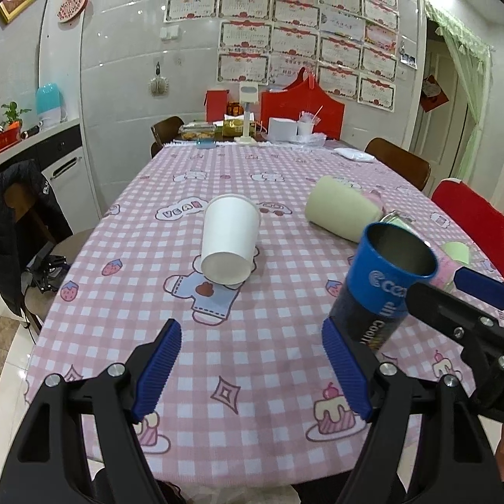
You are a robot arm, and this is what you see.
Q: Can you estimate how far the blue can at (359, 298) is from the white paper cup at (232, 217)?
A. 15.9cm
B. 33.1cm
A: A
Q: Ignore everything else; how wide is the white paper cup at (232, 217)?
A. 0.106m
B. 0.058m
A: B
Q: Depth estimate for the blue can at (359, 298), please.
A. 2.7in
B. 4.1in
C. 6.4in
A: C
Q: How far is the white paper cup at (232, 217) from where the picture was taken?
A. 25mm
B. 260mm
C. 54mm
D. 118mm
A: B
